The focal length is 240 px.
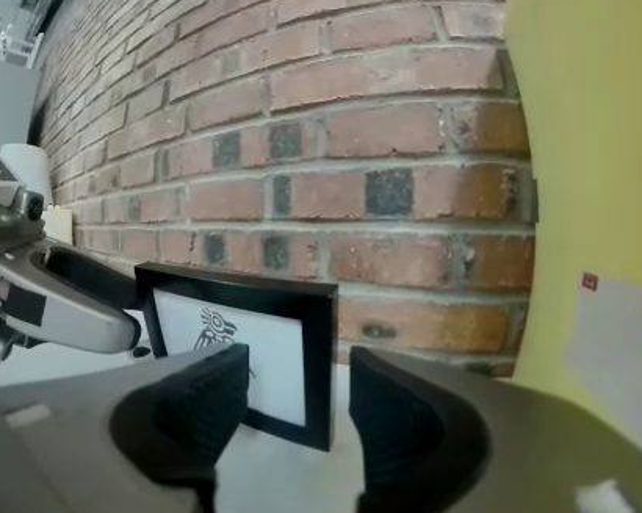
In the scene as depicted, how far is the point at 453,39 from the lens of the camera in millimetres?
158

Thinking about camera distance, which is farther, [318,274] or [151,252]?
[151,252]

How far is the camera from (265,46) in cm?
20.9

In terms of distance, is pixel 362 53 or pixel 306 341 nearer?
pixel 306 341

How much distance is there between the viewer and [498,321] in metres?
0.19

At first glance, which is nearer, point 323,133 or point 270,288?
point 270,288

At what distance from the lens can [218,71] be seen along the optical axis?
0.757ft

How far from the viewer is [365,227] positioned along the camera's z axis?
0.694ft

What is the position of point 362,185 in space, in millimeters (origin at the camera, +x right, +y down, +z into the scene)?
(38, -64, 206)

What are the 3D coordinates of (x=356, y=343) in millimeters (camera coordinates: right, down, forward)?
(35, 85, 229)

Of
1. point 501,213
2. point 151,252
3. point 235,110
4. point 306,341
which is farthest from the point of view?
point 151,252

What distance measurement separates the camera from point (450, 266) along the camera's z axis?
19.5 centimetres

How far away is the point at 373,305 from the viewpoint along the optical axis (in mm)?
219

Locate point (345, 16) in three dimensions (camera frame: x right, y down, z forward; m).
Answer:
(0.032, -0.253, 0.180)

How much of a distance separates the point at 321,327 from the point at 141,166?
366 mm

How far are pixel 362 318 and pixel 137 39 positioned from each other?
0.62 metres

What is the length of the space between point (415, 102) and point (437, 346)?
0.22 meters

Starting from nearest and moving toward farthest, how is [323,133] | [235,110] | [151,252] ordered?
[323,133]
[235,110]
[151,252]

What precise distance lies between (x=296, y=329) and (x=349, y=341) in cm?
12.4

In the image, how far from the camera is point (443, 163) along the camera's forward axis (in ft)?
0.60

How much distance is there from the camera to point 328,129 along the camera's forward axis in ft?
0.68

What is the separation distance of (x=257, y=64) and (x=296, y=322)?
10.93 inches

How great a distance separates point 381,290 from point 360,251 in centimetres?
4.0
